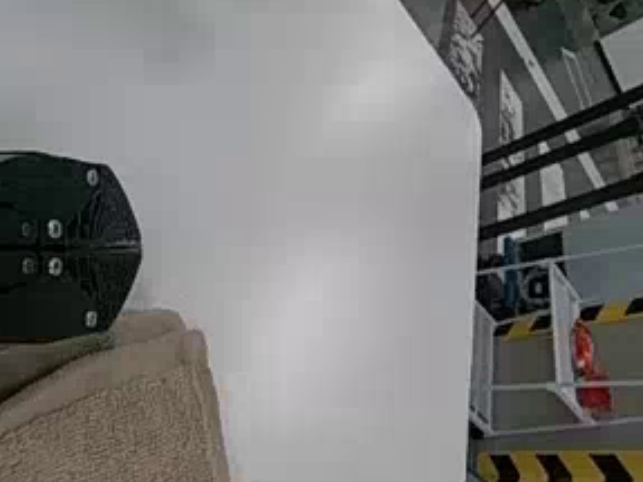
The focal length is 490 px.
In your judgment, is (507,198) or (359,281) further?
(507,198)

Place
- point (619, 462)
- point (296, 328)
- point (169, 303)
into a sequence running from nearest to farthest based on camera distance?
point (169, 303) < point (296, 328) < point (619, 462)

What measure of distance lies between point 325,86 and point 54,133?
0.27 m

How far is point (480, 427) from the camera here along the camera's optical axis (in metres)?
1.98

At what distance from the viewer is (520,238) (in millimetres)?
2651

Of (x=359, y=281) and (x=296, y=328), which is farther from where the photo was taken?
(x=359, y=281)

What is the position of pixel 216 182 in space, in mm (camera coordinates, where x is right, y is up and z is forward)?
(-71, 39, 325)

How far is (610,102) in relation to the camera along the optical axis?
1.71 meters

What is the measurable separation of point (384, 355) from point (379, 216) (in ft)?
0.43

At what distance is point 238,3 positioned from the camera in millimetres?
407

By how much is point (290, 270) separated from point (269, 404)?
0.10 meters

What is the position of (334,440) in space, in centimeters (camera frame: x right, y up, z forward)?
(0.9, -13.5, 32.7)

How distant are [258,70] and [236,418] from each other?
0.887ft

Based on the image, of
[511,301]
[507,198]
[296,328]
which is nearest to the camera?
[296,328]

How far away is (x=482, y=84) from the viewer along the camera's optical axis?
3453 millimetres

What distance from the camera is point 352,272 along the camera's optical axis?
0.40 meters

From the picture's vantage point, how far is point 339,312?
37.4cm

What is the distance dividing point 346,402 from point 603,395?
71.12 inches

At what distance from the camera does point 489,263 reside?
2566 mm

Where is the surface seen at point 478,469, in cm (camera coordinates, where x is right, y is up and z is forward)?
(64.4, -94.2, 201.1)

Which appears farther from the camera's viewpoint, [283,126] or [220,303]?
[283,126]

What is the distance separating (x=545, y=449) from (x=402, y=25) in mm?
1781

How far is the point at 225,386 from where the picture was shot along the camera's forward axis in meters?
0.28
